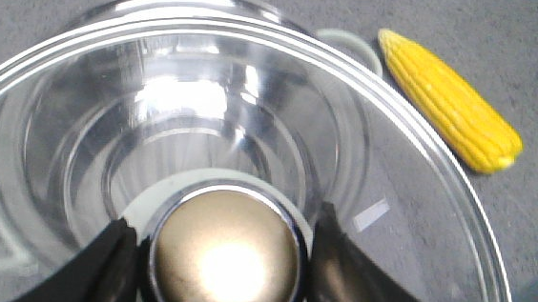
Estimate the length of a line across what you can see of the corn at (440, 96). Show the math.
True size ≈ 18.1 cm
Endpoints: (378, 34), (509, 165)
Size in pixels = √((509 - 378)² + (165 - 34)²) = 185 px
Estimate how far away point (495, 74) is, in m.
0.509
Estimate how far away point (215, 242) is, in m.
0.114
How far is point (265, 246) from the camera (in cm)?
11.4
